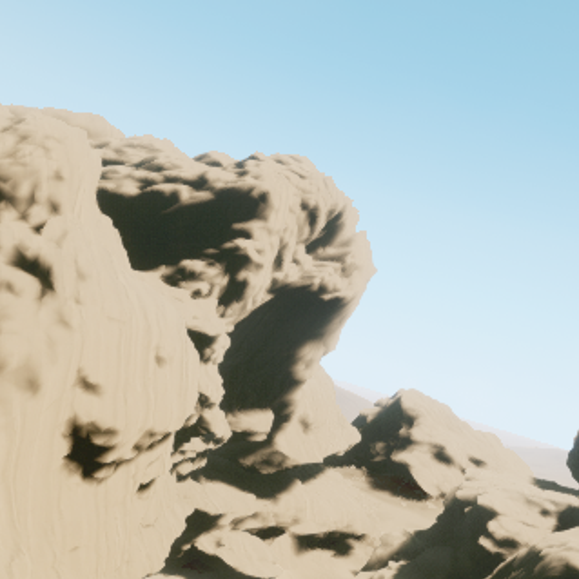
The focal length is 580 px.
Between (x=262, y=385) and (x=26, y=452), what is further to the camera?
(x=262, y=385)

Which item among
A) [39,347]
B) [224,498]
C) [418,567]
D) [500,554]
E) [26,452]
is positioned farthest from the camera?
[224,498]

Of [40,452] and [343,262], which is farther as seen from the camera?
[343,262]

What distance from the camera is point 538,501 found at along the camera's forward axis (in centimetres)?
5590

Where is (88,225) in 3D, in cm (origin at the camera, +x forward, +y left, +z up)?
(4778, 1449, 415)

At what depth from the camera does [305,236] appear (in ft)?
213

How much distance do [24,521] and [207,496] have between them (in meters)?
35.2

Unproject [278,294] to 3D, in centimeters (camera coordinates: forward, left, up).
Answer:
(6367, 77, -101)

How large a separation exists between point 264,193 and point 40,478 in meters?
33.7

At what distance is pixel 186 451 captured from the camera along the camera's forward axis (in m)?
57.1

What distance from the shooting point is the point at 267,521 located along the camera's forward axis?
239ft

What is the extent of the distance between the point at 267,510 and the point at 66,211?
146 feet

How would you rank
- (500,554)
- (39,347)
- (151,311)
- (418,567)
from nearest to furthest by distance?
(39,347), (151,311), (500,554), (418,567)

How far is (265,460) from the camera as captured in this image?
75.7 metres

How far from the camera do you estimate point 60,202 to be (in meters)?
45.2

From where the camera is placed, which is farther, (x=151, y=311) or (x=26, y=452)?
(x=151, y=311)

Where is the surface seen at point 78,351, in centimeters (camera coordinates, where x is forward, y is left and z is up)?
(3627, 1199, -396)

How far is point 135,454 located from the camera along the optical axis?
127 feet

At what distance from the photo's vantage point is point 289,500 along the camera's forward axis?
7592cm

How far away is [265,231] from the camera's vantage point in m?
58.8

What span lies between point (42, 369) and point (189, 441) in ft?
68.9

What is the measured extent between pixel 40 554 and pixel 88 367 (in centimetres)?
1108

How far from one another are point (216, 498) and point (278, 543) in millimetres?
12559
